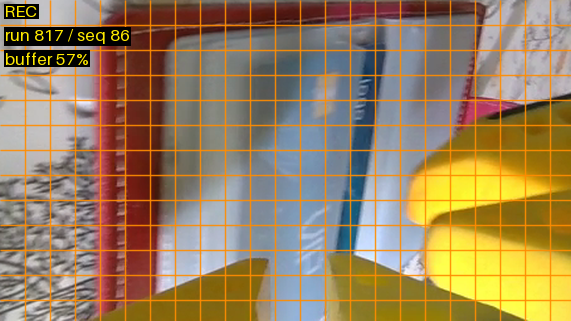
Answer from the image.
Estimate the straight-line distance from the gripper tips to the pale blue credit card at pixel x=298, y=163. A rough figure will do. Something like 3 cm.
